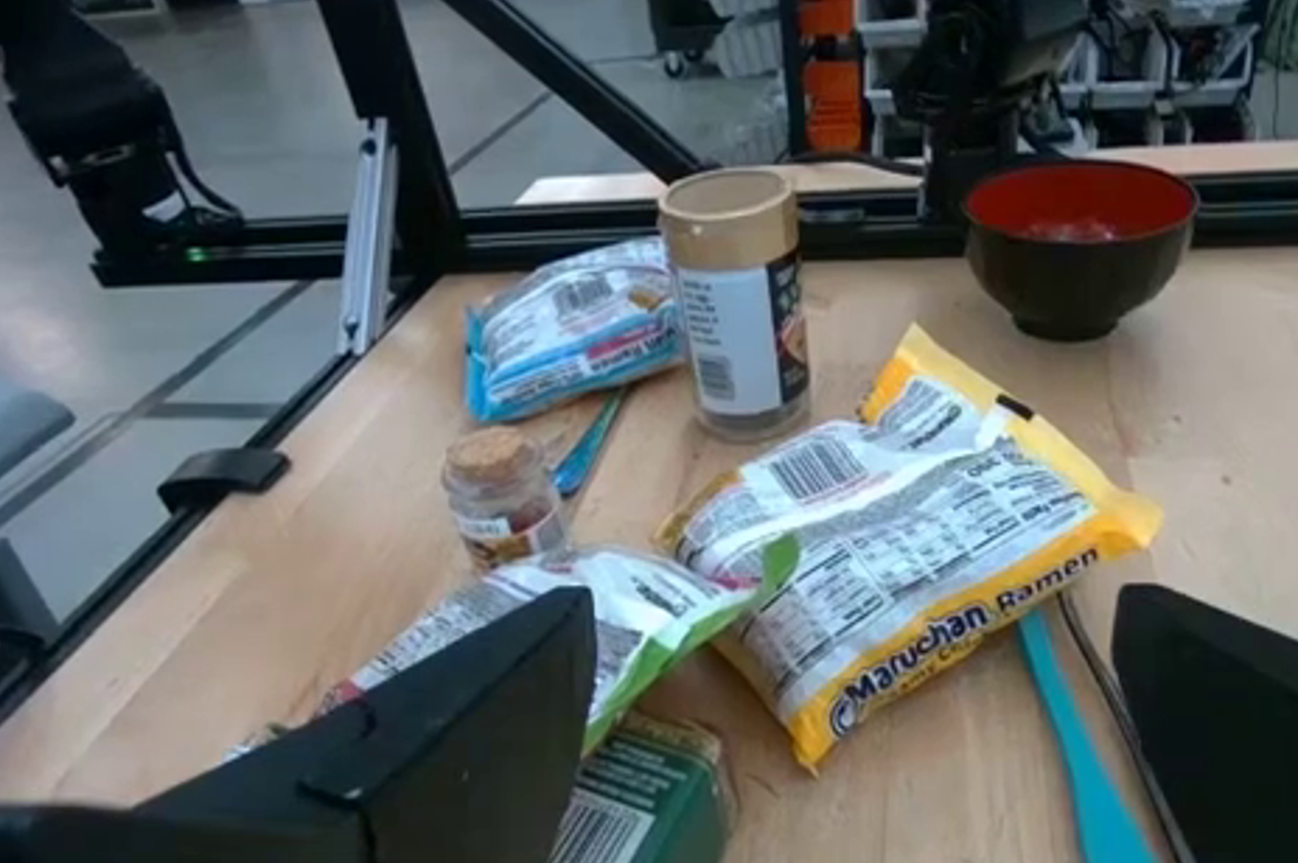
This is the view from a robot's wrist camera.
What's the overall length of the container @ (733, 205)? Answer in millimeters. 118
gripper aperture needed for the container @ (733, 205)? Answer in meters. 0.05
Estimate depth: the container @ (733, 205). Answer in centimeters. 38
